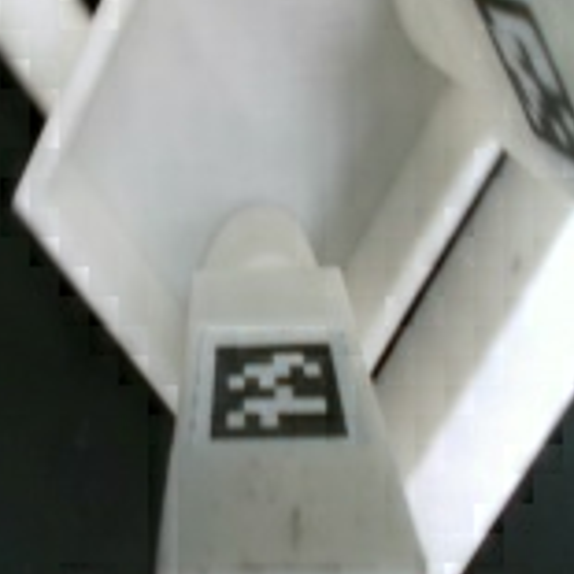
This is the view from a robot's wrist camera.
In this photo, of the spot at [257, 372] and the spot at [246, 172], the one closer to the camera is the spot at [257, 372].
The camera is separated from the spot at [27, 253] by 14 cm.
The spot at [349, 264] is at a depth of 15 cm.
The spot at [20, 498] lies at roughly 16 cm from the camera.
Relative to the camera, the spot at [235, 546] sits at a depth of 7 cm.
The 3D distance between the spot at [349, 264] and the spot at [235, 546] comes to 9 cm.
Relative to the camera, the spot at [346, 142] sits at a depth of 15 cm.
